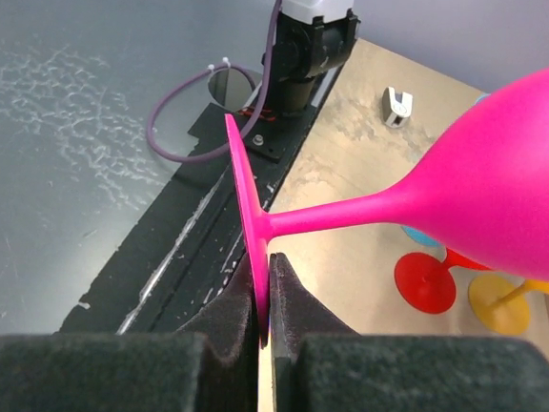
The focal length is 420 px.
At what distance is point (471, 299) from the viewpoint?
465 millimetres

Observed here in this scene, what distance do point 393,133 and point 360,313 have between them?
0.29 meters

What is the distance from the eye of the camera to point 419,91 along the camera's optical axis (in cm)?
67.7

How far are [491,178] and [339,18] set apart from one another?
377 mm

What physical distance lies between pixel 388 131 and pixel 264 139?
196mm

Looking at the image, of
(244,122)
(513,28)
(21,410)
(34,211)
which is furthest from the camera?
(513,28)

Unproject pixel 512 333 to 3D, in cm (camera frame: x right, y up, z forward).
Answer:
(26.1, -14.0, 45.0)

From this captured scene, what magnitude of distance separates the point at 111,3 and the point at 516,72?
0.66m

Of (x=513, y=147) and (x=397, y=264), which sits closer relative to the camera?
(x=513, y=147)

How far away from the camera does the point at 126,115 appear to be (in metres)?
0.50

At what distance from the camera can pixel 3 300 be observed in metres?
0.35

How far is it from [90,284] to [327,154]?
1.072ft

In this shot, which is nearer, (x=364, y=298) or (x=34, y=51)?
(x=364, y=298)

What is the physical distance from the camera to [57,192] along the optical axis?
0.42 metres

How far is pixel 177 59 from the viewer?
57.9 centimetres

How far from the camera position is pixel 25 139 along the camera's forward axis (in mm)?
449

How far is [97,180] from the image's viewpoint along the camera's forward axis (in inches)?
17.30

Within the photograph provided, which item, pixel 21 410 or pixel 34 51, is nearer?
pixel 21 410

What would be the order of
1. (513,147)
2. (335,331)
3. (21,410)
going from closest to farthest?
(21,410), (335,331), (513,147)

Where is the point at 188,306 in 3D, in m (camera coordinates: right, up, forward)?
(-0.082, -0.095, 0.388)

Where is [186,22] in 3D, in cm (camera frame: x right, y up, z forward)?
(-13.4, 27.8, 63.2)

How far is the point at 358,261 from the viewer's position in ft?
1.52

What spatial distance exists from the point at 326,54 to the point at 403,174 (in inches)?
7.71
